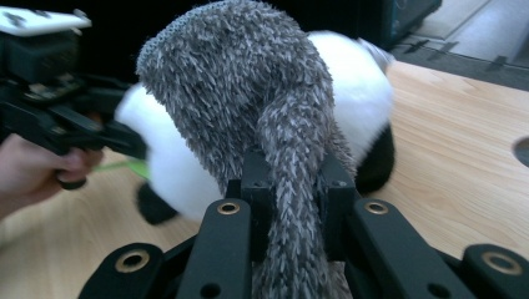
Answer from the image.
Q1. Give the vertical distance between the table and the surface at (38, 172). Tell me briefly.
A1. Measured up from the table, the surface at (38, 172) is at 11.3 cm.

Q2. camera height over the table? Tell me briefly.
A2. The camera is 24.1 cm above the table.

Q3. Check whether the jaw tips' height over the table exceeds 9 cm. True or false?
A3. true

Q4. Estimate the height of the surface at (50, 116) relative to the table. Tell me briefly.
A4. The surface at (50, 116) is 15.8 cm above the table.

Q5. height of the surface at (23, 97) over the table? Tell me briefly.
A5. Relative to the table, the height of the surface at (23, 97) is 17.1 cm.

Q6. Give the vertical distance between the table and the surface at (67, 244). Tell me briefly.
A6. Measured up from the table, the surface at (67, 244) is at 0.0 cm.

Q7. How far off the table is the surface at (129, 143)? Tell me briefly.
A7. Measured up from the table, the surface at (129, 143) is at 12.8 cm.

